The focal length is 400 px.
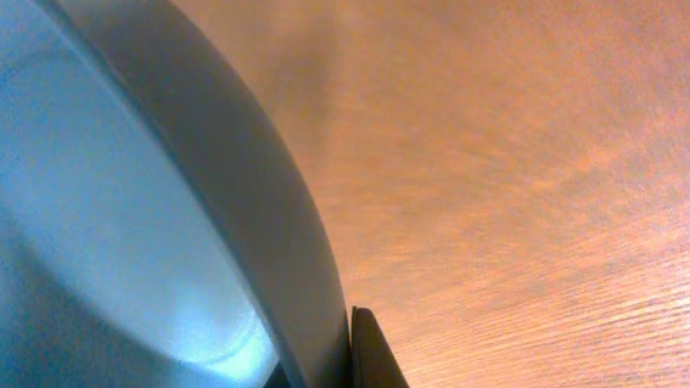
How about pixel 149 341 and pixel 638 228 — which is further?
pixel 638 228

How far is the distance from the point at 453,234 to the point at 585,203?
0.062 m

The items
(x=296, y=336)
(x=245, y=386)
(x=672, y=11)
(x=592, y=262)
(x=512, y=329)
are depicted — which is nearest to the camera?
(x=296, y=336)

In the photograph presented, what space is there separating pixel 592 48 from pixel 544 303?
0.120 meters

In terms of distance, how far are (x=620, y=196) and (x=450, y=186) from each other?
73 mm

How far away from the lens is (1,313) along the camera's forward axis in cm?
13.5

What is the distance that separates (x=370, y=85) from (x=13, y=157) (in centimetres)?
16.0

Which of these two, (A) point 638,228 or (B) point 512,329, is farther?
(B) point 512,329

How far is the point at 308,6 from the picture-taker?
220 mm

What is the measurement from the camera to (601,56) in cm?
16.9

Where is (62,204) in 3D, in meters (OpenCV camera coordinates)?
(-0.094, 0.004, 0.126)

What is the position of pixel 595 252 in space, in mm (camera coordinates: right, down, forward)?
(115, 27, 185)

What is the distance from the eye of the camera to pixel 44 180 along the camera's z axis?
12.4 centimetres

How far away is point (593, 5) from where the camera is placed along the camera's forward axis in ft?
0.545

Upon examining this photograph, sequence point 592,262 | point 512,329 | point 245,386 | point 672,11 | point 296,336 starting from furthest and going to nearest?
point 512,329 → point 592,262 → point 672,11 → point 245,386 → point 296,336

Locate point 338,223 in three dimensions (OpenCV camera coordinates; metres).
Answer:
(-0.004, 0.018, 0.242)

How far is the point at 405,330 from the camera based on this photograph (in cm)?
23.7

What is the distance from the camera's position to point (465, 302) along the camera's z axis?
0.217 meters

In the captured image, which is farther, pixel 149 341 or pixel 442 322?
pixel 442 322

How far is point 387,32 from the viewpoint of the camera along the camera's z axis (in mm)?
205

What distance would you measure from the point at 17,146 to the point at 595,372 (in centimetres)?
25.9

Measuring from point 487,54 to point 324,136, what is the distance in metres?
0.097

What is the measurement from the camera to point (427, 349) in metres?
0.233
